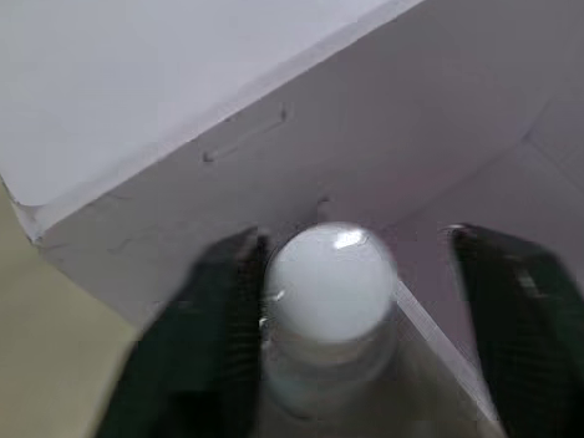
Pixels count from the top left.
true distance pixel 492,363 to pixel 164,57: 9 cm
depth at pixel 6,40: 11 cm
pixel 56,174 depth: 9 cm
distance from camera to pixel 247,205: 11 cm
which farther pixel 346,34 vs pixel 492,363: pixel 346,34
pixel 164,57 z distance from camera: 10 cm
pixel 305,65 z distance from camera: 10 cm
